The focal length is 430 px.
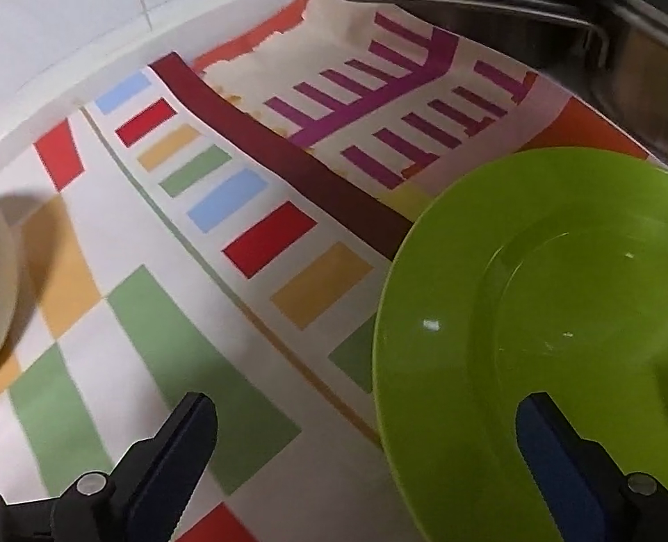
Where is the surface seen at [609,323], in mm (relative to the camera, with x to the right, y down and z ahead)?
(114, 21, 150)

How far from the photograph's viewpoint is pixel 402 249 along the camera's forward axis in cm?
15.7

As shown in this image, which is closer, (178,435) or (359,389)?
(178,435)

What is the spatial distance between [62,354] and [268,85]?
0.701 feet

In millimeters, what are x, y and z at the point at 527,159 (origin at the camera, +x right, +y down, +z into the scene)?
(89, -53, 180)

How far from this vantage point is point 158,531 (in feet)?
0.232

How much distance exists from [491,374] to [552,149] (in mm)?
116

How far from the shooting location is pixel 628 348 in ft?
0.467

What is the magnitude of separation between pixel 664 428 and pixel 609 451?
2.8cm

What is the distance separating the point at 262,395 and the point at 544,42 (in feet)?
0.923

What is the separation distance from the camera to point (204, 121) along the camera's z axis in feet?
0.839

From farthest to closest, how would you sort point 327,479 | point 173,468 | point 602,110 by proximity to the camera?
1. point 602,110
2. point 327,479
3. point 173,468

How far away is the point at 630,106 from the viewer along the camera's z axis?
20.0 cm

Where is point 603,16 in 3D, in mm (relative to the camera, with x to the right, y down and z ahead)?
(155, -154, 182)

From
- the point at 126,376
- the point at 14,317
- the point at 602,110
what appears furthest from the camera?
the point at 602,110

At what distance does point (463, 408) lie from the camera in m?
0.131

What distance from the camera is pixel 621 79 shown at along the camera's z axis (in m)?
0.196

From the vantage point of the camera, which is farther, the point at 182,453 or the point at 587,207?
the point at 587,207

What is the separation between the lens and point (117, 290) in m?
0.189

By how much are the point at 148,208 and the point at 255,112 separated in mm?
93

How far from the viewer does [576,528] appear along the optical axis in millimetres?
63

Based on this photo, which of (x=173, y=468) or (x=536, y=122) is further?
(x=536, y=122)

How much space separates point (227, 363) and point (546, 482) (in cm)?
12.3
